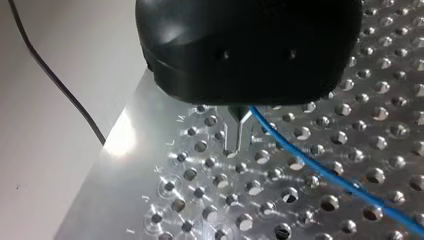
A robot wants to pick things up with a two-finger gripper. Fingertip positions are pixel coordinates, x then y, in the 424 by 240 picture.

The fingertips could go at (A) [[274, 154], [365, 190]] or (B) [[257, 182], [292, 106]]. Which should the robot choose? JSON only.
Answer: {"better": "B", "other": "too_narrow"}

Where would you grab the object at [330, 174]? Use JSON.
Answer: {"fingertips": [[255, 143], [393, 206]]}

